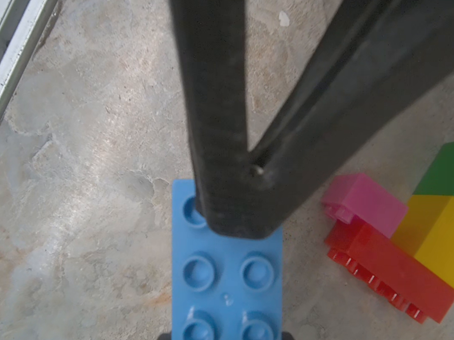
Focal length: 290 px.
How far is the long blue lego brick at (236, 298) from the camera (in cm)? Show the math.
Physical size ≈ 3.3 cm
Edges: (172, 298), (282, 299)
Apparent size = √((282 - 172)² + (299 - 298)²) = 110 px
Depth = focal length · physical size / apparent size = 290 · 3.3 / 110 = 8.7 cm
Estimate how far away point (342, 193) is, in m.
0.16
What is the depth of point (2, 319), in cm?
17.5
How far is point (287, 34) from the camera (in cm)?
19.0
